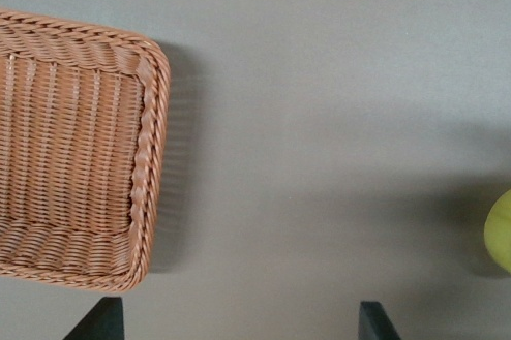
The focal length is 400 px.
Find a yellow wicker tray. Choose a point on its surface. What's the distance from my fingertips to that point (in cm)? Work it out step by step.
Where the fingertips would meet: pixel (241, 322), depth ≈ 16.4 cm
Yellow wicker tray: pixel (51, 104), depth ≈ 40.8 cm
Ahead = object depth - fingertip depth = 40.8 - 16.4 = 24.4 cm
Right of the fingertips ≈ -21.1 cm
Down from the fingertips ≈ -13.0 cm
Distance = √(ahead² + right² + down²) = √(24.4² + (-21.1)² + (-13.0)²) = 34.8 cm
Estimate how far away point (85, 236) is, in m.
0.432
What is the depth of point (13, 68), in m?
0.400
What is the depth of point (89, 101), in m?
0.408
